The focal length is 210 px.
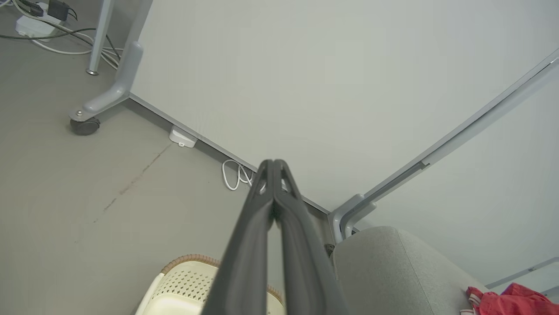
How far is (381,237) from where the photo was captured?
2.031 ft

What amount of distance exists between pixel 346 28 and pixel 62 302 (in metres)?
0.847

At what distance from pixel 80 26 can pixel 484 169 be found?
173.6 cm

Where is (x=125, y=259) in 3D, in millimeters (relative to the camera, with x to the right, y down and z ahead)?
(-336, 238, 452)

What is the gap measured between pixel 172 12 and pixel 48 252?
2.029ft

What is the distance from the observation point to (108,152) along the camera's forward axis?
59.1cm

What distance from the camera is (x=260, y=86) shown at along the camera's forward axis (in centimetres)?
66.3

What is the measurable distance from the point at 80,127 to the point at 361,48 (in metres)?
0.799

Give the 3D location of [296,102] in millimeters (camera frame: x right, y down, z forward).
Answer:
(54, -155, 685)

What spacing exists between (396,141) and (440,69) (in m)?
0.251

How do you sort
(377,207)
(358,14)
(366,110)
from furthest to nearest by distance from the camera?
(377,207), (366,110), (358,14)

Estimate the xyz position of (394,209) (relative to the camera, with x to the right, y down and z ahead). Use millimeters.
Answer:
(501, 256, 924)

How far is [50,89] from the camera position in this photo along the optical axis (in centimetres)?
60.4

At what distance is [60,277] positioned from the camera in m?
0.367

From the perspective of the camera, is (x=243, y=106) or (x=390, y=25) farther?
(x=243, y=106)

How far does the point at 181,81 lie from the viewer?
66.7cm

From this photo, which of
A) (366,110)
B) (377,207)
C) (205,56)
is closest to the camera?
(205,56)

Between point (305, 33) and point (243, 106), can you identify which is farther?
point (243, 106)

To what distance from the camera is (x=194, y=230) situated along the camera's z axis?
59.6 centimetres

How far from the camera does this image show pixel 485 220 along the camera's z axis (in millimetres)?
920

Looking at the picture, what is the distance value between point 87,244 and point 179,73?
0.498 m

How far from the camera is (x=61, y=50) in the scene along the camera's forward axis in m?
0.729

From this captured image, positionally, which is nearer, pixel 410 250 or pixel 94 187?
pixel 94 187
